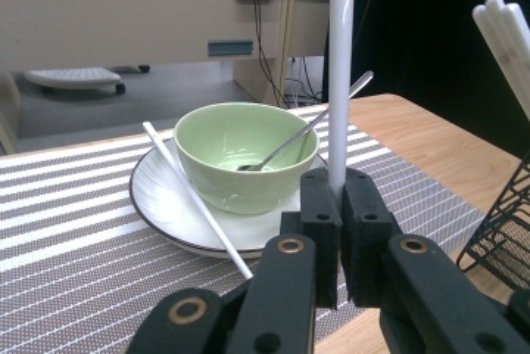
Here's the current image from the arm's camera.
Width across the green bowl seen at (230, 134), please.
Somewhere near 10.1 cm.
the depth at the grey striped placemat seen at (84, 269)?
Its depth is about 22.8 cm.
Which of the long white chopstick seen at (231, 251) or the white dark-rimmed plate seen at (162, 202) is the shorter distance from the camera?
The long white chopstick, it seems.
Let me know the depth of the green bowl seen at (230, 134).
Depth: 31.6 cm.
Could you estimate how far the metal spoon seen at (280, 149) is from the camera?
Estimated at 29.5 cm.
